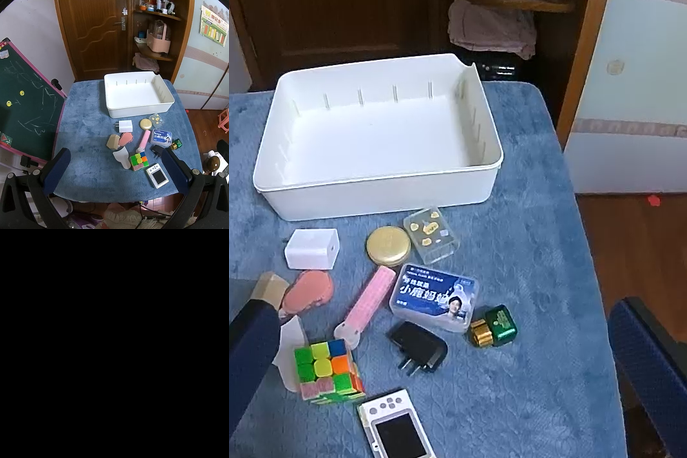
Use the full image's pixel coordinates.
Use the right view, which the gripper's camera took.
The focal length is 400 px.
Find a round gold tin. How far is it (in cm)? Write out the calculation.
Location: (390, 245)
Endpoints: (365, 246), (411, 246)
Span in pixels = 411 - 365 = 46 px
Real span ≈ 5.6 cm
Distance = focal length · real span / span in pixels = 400 · 5.6 / 46 = 48.7 cm
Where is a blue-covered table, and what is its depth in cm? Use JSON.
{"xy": [504, 409], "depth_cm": 36.6}
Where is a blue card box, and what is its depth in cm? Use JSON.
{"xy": [437, 297], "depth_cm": 41.4}
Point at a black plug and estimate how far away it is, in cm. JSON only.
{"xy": [418, 348], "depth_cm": 38.9}
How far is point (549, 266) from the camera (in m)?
0.473
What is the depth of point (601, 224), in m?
1.305
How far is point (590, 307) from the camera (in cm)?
43.7
